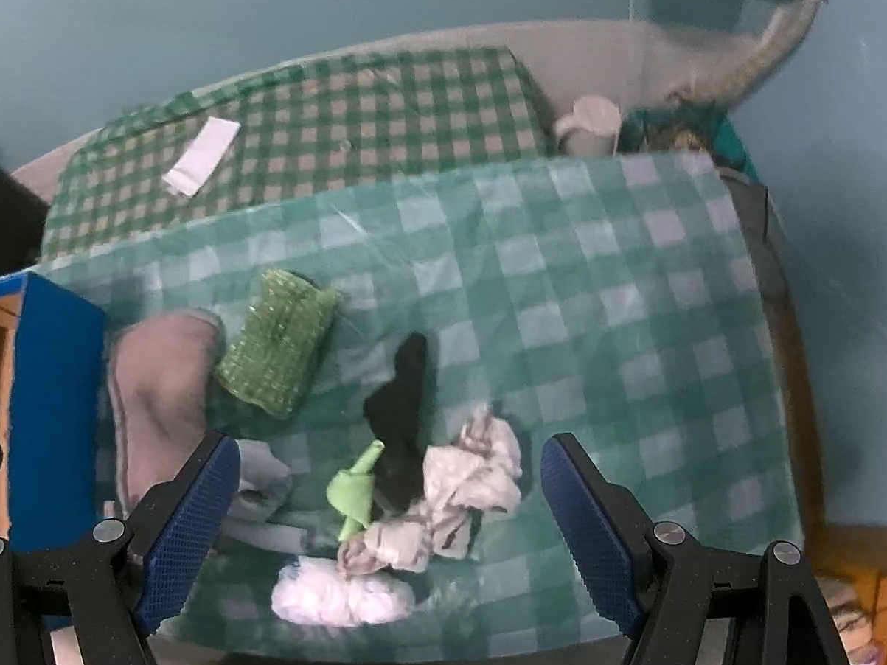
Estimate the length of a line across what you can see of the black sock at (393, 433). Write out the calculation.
Physical size ≈ 11.5 cm
Opposite edges: (388, 509), (401, 342)
Size in pixels = √((401 - 388)² + (509 - 342)²) = 168 px
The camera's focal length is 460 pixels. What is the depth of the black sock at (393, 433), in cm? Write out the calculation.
Depth = focal length × physical size / size in pixels = 460 × 11.5 / 168 = 31.5 cm
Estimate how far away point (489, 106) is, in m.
0.783
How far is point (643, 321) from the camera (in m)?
0.312
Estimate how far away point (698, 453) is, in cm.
27.4
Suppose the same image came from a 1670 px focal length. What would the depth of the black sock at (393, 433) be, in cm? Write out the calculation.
Depth = focal length × physical size / size in pixels = 1670 × 11.5 / 168 = 114.3 cm
